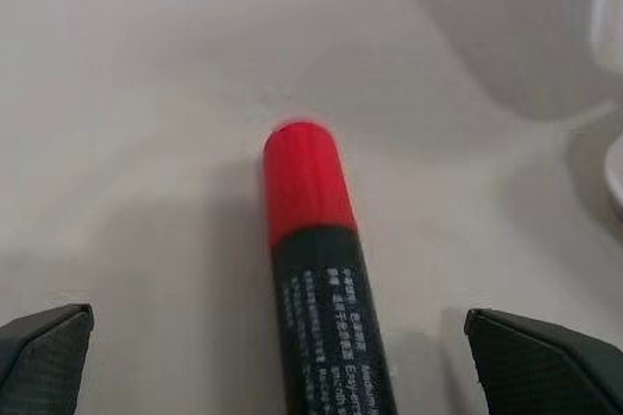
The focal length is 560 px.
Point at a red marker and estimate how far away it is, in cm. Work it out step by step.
Position in the image: (326, 350)
Edges: (284, 384), (388, 368)
Span in pixels = √((388 − 284)² + (384 − 368)²) = 105 px
True span ≈ 1.8 cm
Distance = focal length × true span ÷ span in pixels = 560 × 1.8 ÷ 105 = 9.6 cm
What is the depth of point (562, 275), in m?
0.119
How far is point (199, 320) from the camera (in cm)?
11.9
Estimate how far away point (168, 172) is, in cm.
13.7
